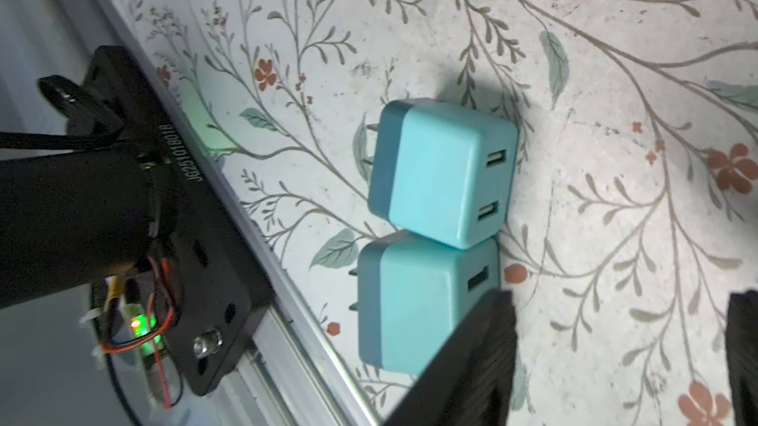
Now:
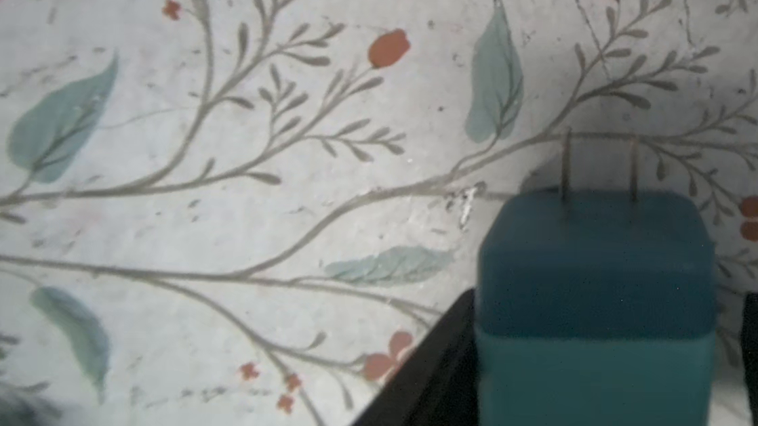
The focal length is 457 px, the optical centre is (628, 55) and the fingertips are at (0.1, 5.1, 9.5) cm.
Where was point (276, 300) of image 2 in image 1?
[670, 90]
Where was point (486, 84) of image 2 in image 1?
out of view
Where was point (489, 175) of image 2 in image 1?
out of view
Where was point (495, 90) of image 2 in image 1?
out of view
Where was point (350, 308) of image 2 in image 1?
[714, 114]
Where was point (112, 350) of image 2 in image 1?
[568, 81]
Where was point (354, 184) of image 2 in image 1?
[746, 33]
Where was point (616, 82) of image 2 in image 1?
out of view
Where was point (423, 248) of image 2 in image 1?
out of view
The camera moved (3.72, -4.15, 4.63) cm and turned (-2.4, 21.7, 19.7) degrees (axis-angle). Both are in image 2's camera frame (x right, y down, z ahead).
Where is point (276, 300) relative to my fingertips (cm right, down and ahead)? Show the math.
Match in image 1: (670, 90)
Lens distortion: small
Corrected for the turn = (670, 90) rotated by (2.4, -21.7, -19.7) degrees = (503, 86)
Disparity in x = 503 − 276 = 227 px
Pixels from centre = 503 − 628 = -125 px
Depth = (focal length × move right − pixels from centre × move ahead) / disparity = (457 × 3.72 − (-125) × 4.63) / 227 = (1700.04 − (-578.75)) / 227 = 2278.79 / 227 = 10.0 cm
Right of the camera ≈ -7.7 cm
Down from the camera ≈ 5.0 cm
Offset = (right, down, depth) − fingertips = (-7.7, 5.0, 10.0) − (0.1, 5.1, 9.5) = (-7.8, -0.1, 0.5) cm
Between the fingers? no
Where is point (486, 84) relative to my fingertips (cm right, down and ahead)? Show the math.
Match in image 1: out of view, so can't triangulate
Depth by eye ≈ 9.9 cm
Right of the camera = (x − centre x) × depth / focal length = (486 − 628) × 9.9 / 457 = -3.1 cm
Down from the camera = (y − centre y) × depth / focal length = (84 − 55) × 9.9 / 457 = 0.6 cm
Offset = (right, down, depth) − fingertips = (-3.1, 0.6, 9.9) − (0.1, 5.1, 9.5) = (-3.2, -4.5, 0.4) cm
Between the fingers? no
